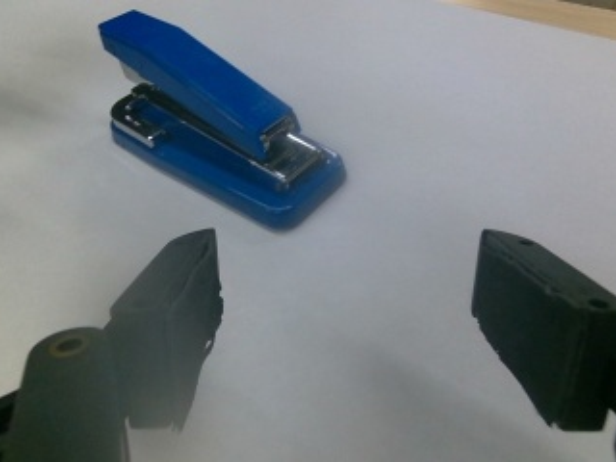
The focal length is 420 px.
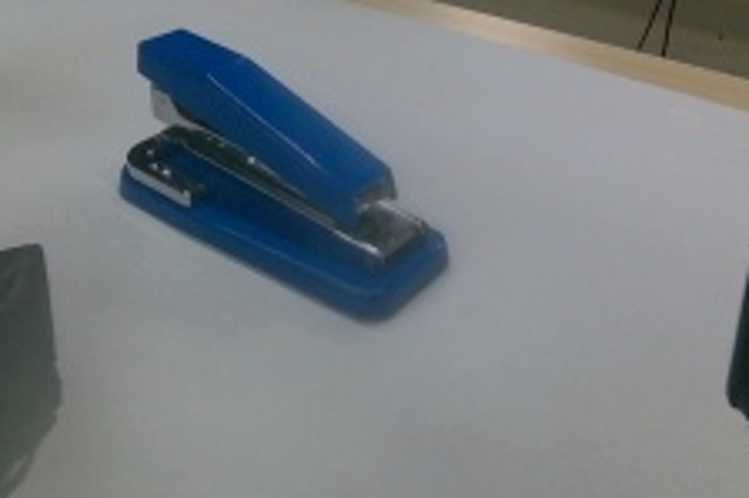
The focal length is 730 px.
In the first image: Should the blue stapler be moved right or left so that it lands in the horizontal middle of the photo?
Right
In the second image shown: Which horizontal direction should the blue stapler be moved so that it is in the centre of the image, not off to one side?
Right
